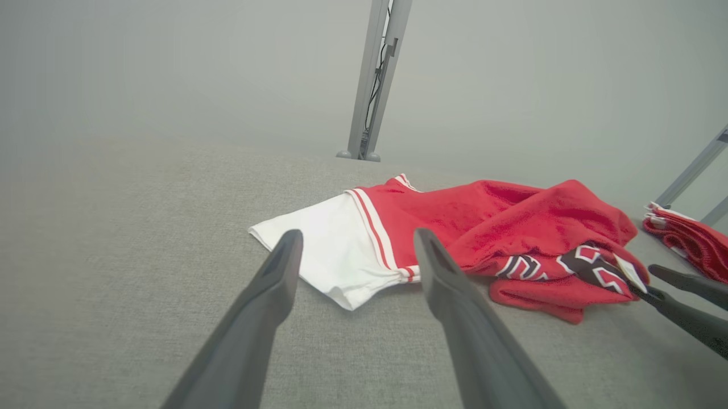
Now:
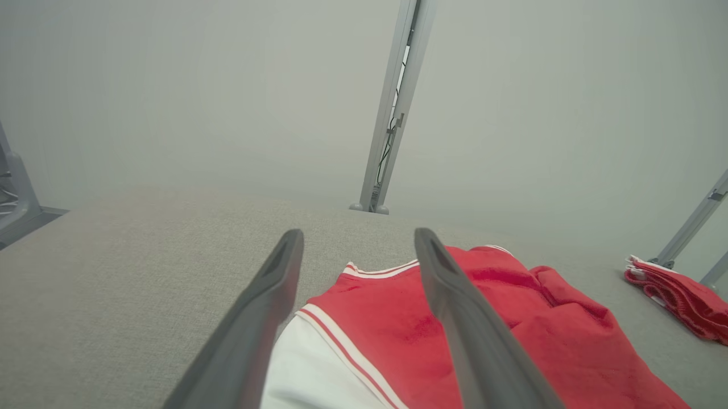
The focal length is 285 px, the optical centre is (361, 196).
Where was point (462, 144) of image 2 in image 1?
[464, 79]
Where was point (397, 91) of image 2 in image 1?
[388, 11]
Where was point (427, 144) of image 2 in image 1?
[423, 80]
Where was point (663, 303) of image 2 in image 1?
[684, 254]
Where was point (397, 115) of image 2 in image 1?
[389, 42]
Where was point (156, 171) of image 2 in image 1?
[108, 121]
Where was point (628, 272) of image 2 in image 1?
[647, 221]
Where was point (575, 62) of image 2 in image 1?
out of view
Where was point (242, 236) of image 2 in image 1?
[202, 194]
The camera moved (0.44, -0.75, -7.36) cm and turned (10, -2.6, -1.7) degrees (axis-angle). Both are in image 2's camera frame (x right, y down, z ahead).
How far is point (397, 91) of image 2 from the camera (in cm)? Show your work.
In image 1: (388, 11)
Lens distortion: small
With the camera's turn undone = (388, 11) rotated by (-10, 2.6, 1.7) degrees = (402, 75)
Parallax in y = 75 - 91 = -16 px
Pixels from centre = 75 - 196 = -121 px
Depth = (focal length * move down - pixels from centre * move ahead) / parallax = (285 * (-0.75) - (-121) * (-7.36)) / (-16) = (-213.75 - 890.56) / (-16) = -1104.31 / (-16) = 69.0 cm
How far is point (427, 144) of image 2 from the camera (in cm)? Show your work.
In image 1: (423, 80)
Lens distortion: small
With the camera's turn undone = (423, 80) rotated by (-10, 2.6, 1.7) degrees = (436, 136)
Parallax in x = 436 - 427 = 9 px, too small to triangulate
Depth: about 73.4 cm
